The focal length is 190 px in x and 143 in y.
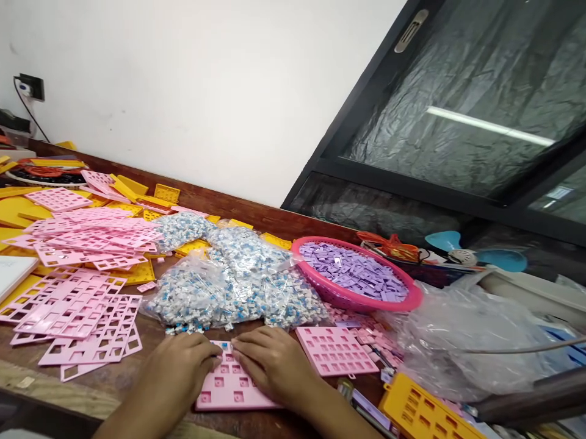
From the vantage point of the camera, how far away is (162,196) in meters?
0.717

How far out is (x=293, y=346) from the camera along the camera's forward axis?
0.320 meters

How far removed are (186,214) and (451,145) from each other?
3.273 ft

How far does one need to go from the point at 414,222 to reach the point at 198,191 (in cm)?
98.8

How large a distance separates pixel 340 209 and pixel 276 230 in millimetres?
352

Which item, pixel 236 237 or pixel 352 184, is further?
pixel 352 184

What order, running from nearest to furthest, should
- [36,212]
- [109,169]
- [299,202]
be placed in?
1. [36,212]
2. [109,169]
3. [299,202]

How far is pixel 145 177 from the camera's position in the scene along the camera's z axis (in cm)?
66.0

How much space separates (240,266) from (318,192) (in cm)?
71.6

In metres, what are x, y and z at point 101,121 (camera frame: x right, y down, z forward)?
(-0.693, -0.490, 0.549)

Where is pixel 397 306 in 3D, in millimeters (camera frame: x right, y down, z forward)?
(234, 275, 554)

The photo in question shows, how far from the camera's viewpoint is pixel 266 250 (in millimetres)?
525

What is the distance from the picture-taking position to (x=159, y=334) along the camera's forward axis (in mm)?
287

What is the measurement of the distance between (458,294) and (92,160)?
125.3 centimetres

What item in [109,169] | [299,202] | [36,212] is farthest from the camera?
[299,202]

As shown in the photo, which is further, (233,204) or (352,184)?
(352,184)

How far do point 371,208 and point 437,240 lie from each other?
0.925 feet

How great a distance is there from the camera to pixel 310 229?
2.825 ft

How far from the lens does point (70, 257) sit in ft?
0.854

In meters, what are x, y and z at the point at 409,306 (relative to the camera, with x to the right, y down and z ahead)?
(0.268, 0.280, 0.572)

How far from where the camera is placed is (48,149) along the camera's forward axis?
21.04 inches

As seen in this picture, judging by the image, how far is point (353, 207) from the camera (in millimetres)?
995

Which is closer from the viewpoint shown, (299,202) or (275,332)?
(275,332)
